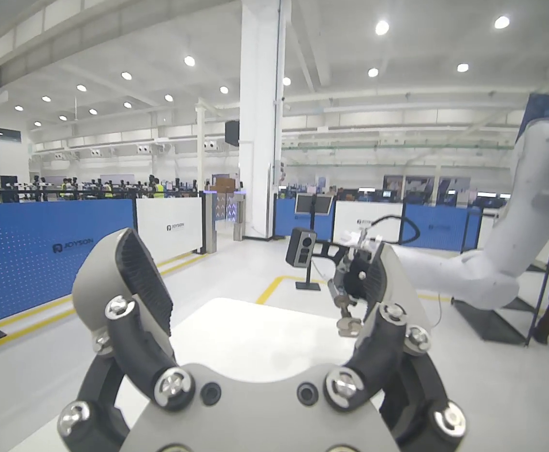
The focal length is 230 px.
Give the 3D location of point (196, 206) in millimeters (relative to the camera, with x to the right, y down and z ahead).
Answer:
(-1282, -327, 3766)

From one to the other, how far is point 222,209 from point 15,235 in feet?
10.27

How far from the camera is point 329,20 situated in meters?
4.22

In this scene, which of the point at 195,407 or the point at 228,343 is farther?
the point at 228,343

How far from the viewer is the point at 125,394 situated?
0.42m

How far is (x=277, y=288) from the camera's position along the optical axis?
9.178 ft

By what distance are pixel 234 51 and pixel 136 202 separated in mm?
3944

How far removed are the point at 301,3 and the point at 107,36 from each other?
12.641 feet

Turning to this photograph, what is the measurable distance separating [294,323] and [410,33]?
5.77 meters

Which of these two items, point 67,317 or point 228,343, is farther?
point 67,317

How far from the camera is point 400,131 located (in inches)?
228.84

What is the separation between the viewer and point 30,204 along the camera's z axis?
1.79 meters

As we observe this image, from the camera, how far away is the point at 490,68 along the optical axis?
444.6 centimetres

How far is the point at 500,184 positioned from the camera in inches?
209.55

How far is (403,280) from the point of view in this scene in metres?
0.10

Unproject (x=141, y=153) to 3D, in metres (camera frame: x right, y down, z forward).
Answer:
(-3.536, -1.949, 5.888)

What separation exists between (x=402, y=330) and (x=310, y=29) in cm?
582.6

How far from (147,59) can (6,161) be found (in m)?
4.22

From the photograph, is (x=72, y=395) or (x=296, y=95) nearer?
(x=72, y=395)

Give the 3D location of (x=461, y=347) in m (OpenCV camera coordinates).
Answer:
(1.517, 0.980, 1.830)

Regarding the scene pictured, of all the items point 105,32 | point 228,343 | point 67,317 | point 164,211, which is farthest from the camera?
point 105,32

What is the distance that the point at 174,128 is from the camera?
19.654ft

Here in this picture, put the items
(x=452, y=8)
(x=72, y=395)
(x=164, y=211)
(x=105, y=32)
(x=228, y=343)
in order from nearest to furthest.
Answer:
(x=228, y=343)
(x=72, y=395)
(x=164, y=211)
(x=452, y=8)
(x=105, y=32)
